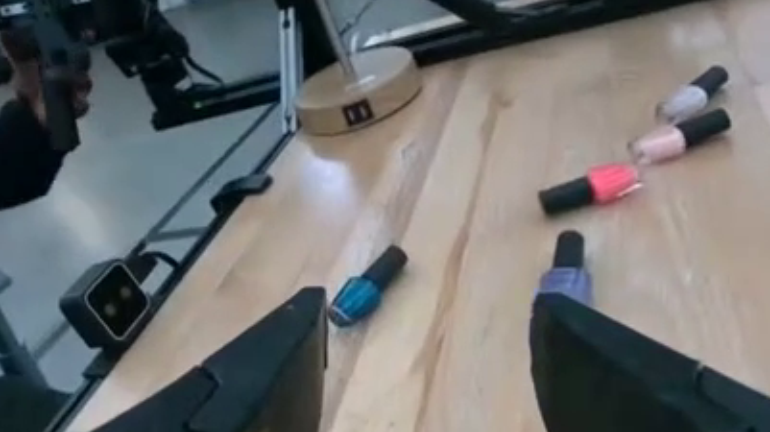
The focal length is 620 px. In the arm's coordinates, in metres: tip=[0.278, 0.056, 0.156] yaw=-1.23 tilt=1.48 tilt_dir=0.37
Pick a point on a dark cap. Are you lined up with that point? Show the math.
Dark cap: pixel (709, 125)
Going straight down, the gripper lands: below the image
Offset right in the image: about 0.178 m
Offset up in the image: about 0.288 m
Image right, in the arm's axes = (cos(yaw), sin(yaw)) = (cos(-1.23), sin(-1.23)) = (0.334, -0.942)
Image up, in the arm's axes = (-sin(yaw), cos(yaw)) = (0.942, 0.334)
Move = offset right * image right + offset up * image up = 0.178 * (0.334, -0.942) + 0.288 * (0.942, 0.334) = (0.331, -0.071) m
New position = tip + move = (0.278, 0.056) + (0.331, -0.071) = (0.609, -0.015) m
Distance to move = sqrt(0.331^2 + (-0.071)^2) = 0.339 m
Lined up (within 0.02 m)? 0.339 >= 0.02, so no
